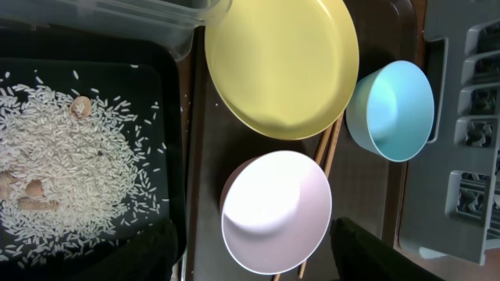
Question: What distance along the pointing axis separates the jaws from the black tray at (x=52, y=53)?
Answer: 13.2 cm or so.

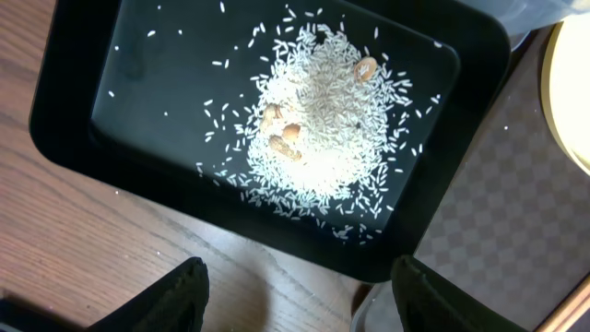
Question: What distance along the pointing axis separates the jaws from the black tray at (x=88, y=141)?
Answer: 14.4 cm or so.

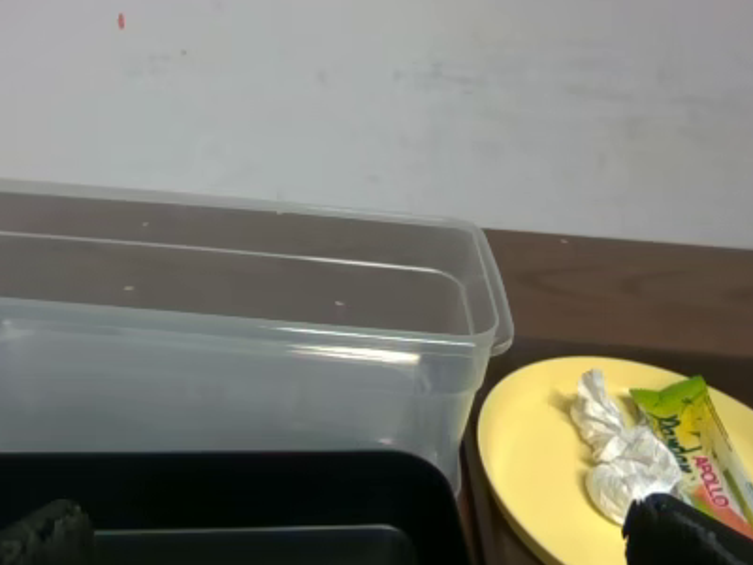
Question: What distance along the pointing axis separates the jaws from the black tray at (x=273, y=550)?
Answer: 12.9 cm or so.

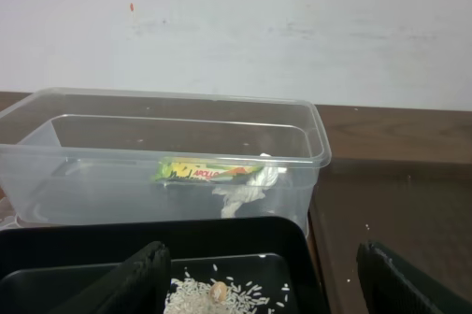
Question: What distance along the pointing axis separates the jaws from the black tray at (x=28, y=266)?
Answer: 11.7 cm or so.

